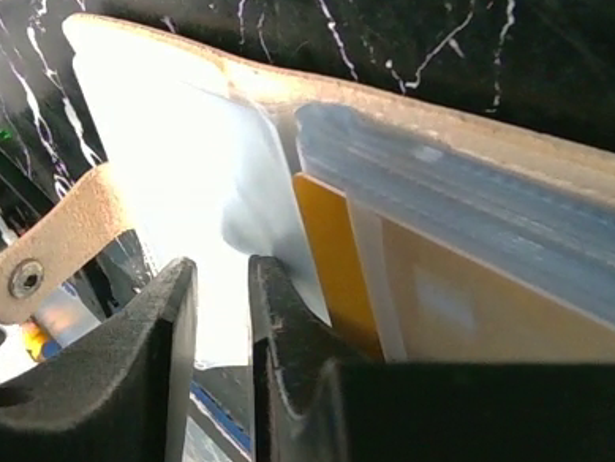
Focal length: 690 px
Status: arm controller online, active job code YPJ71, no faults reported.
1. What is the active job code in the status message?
The active job code is YPJ71.
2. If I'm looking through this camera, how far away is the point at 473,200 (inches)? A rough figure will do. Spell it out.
three inches
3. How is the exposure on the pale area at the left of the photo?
Overexposed and washed out
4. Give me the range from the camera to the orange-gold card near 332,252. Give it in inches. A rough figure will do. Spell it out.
four inches
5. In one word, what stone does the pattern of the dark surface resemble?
Marble
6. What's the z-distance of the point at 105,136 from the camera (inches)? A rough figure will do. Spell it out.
seven inches
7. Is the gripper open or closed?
The gripper is slightly open, with a narrow gap between its fingertips.
